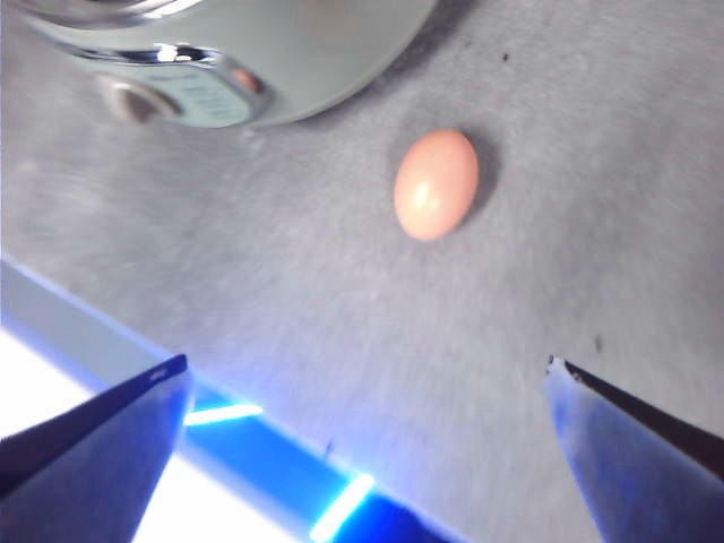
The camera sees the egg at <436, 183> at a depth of 264 millimeters.
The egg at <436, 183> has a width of 44 millimeters.
